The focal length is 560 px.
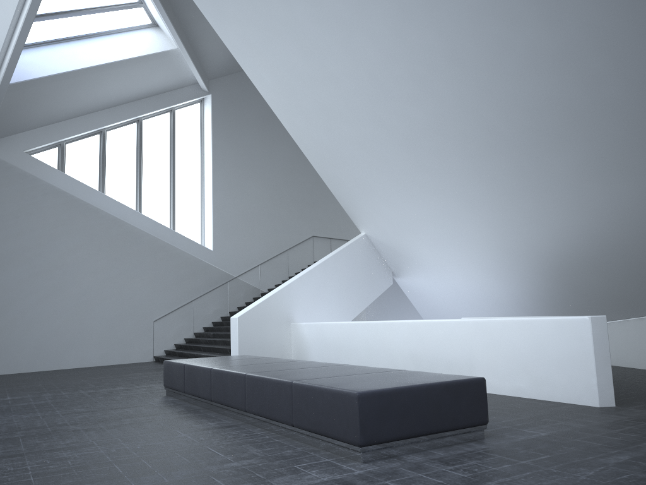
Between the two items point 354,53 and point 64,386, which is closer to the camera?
point 354,53

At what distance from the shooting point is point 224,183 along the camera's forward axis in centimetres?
2079

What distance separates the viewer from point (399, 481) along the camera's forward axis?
4011 millimetres

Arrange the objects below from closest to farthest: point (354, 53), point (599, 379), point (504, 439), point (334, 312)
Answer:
point (504, 439) < point (599, 379) < point (354, 53) < point (334, 312)

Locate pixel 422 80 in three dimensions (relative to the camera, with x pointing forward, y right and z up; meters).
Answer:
(9.39, 1.67, 2.72)

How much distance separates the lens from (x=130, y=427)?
647 cm

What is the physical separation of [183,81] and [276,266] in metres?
7.73

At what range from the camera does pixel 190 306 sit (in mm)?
19103

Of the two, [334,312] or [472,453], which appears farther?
[334,312]

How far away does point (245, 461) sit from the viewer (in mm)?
4722

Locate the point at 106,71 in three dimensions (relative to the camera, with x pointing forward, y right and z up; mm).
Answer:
(16192, -6254, 4939)

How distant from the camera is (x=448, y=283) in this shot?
52.5 ft

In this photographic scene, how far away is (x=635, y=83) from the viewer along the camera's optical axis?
6758mm

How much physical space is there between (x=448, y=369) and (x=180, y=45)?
13.1 meters

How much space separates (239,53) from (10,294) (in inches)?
351

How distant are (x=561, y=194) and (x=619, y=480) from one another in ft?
20.9

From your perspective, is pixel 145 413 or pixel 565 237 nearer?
pixel 145 413

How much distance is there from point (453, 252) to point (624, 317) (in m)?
4.17

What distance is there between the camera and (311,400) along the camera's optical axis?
5.20 meters

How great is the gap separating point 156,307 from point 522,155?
1295cm

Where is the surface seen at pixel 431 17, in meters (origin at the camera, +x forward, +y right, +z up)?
(8.10, 1.58, 3.25)

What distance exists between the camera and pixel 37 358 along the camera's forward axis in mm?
15344

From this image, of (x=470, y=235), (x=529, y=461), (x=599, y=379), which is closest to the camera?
(x=529, y=461)
